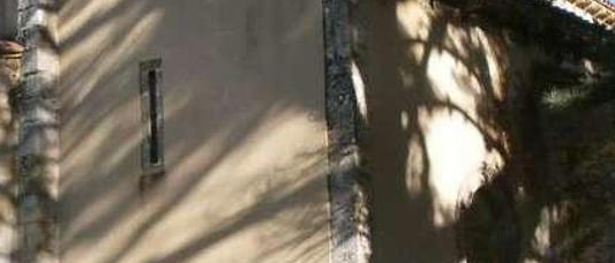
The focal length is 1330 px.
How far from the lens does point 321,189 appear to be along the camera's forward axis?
1026cm

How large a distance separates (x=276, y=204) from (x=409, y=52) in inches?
73.5

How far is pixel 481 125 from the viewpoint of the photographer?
1238cm

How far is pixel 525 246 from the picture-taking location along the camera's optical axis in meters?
12.7

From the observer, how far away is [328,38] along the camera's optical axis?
34.2 feet

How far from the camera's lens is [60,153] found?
39.8 ft

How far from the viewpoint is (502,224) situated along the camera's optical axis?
495 inches

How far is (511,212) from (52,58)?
14.9 feet

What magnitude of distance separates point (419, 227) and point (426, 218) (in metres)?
0.17

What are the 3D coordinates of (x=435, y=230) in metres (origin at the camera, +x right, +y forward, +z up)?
(1.08, 11.34, -0.83)

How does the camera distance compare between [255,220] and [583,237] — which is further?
[583,237]

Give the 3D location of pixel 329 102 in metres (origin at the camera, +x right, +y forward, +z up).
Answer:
(0.17, 10.29, 0.23)

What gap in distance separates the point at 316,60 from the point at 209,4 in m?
1.34

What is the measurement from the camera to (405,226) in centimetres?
1085

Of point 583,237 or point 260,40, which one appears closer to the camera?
point 260,40

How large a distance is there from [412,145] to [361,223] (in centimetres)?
130

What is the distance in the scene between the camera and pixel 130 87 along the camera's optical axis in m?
11.7

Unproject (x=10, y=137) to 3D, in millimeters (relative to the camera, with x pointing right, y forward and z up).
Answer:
(-2777, 12275, -62)

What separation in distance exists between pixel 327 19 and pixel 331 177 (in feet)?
4.13

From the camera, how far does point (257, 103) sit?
1079 centimetres

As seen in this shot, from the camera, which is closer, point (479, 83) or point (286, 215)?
point (286, 215)
